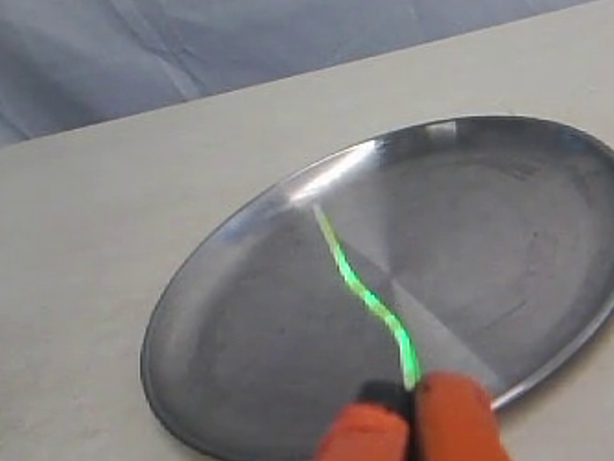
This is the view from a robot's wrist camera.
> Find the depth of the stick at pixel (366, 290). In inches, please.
about 17.9in
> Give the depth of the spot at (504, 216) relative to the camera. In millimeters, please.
about 457mm
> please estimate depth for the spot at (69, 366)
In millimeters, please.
about 523mm
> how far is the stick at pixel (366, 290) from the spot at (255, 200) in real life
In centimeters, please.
about 12.0cm
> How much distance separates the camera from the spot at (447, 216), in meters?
about 0.479m
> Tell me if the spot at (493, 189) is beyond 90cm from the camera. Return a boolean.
false
